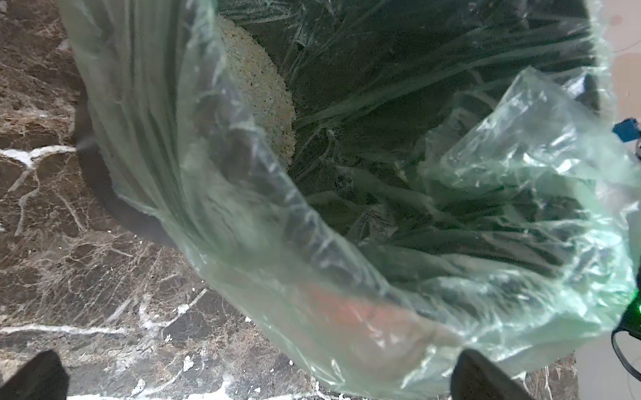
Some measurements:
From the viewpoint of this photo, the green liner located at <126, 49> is eight centimetres away.
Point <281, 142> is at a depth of thirty-three centimetres.
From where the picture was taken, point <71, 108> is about twenty-six centimetres away.
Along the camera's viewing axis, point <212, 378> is thirty-two centimetres out.
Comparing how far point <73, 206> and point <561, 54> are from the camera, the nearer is point <561, 54>.
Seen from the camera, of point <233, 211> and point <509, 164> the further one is point <509, 164>.
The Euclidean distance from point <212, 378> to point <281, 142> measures nineteen centimetres.
